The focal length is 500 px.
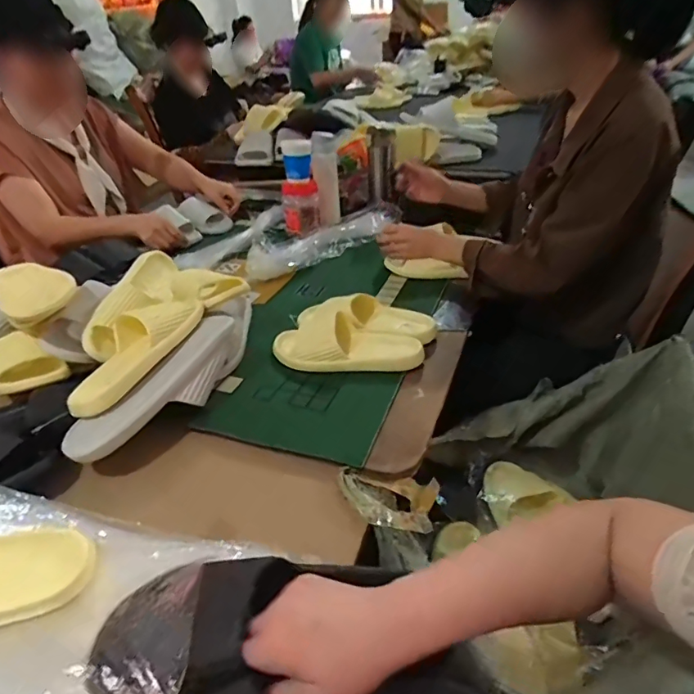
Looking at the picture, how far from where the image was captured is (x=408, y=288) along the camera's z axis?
1050 mm

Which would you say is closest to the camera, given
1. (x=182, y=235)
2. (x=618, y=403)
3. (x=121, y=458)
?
(x=121, y=458)

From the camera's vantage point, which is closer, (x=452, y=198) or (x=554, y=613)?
(x=554, y=613)

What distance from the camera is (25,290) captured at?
75.0 cm

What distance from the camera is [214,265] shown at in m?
1.178

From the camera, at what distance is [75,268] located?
42.39 inches

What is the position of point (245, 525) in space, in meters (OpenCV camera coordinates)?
(-0.125, 0.218, 0.617)

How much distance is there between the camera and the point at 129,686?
33.8 cm

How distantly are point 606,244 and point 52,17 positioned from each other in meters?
1.299

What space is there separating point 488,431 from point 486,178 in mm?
723

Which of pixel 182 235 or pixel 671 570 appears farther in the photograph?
pixel 182 235

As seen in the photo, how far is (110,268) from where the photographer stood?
109.3 centimetres

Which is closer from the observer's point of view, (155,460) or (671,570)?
(671,570)

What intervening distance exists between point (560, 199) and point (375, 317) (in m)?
0.399

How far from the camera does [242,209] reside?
1.501 metres

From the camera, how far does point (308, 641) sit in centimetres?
33.8

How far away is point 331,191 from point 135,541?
3.356 ft

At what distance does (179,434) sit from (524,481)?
544 millimetres

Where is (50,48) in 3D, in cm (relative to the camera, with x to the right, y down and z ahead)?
(-72.5, -72.9, 122.9)

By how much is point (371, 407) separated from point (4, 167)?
3.725 ft

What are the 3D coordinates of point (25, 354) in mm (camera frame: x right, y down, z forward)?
(-478, 12, 748)

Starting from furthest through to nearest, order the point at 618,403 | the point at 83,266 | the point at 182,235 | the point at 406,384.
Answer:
the point at 182,235, the point at 83,266, the point at 618,403, the point at 406,384

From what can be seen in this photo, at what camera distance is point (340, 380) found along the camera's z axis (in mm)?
762
